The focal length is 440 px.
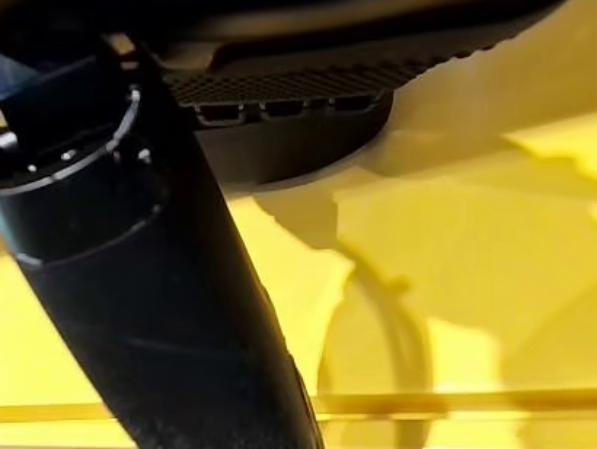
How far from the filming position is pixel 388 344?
14.1 cm

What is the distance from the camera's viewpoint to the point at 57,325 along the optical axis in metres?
0.061

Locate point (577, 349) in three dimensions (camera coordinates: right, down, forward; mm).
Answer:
(71, 32, 126)

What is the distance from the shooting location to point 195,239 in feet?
0.200

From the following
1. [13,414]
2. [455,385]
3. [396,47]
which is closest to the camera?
[396,47]

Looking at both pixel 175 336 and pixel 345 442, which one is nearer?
pixel 175 336

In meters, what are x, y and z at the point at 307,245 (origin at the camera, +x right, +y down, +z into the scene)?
(0.003, 0.008, 0.173)

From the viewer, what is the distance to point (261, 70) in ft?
0.209

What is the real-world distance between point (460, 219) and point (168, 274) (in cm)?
12.4

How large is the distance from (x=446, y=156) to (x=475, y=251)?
43mm

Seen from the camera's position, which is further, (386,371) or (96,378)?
(386,371)

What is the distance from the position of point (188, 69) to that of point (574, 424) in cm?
12.4

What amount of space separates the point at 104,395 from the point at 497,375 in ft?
0.340

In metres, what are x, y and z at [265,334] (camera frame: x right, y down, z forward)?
(-0.005, 0.018, 0.071)

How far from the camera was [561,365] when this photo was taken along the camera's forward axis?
12.5 cm

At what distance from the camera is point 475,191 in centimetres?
16.4

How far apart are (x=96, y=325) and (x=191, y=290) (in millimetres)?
14

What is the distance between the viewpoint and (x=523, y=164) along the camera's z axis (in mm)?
165

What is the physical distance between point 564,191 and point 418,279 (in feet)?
0.176

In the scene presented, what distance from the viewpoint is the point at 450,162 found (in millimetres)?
175

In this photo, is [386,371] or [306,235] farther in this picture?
[306,235]

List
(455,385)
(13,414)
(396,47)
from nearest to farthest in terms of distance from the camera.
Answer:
(396,47) → (455,385) → (13,414)

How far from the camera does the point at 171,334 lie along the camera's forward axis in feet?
0.203
